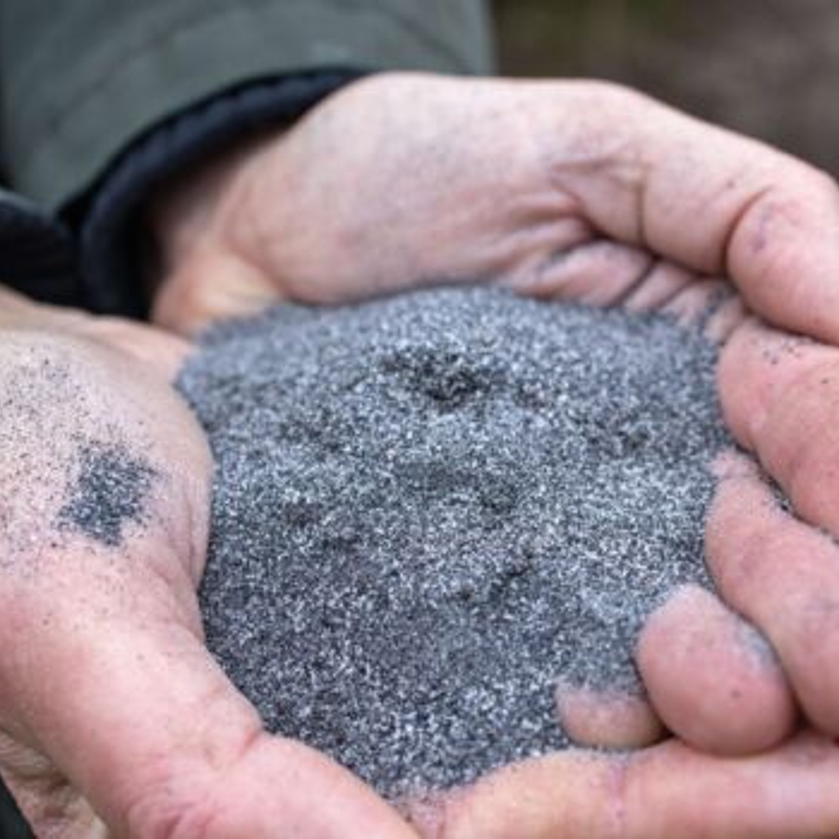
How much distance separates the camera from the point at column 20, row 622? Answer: 31.9 cm
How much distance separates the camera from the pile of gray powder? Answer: 35.4 cm
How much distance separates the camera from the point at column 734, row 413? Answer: 37.3 cm
